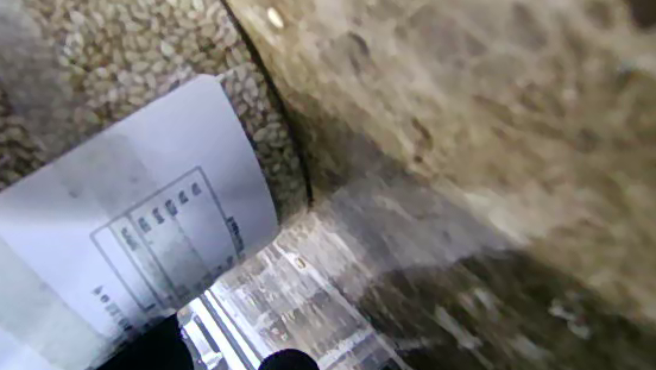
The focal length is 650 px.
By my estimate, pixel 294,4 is 8.3 centimetres from the camera.
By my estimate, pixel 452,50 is 6.3 centimetres from the camera.
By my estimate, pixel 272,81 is 10.2 centimetres from the camera.
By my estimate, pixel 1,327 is 9.0 centimetres from the camera.
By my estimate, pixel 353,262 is 12.5 centimetres from the camera.
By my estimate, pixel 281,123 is 10.3 centimetres from the camera.
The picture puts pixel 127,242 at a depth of 9.4 centimetres.
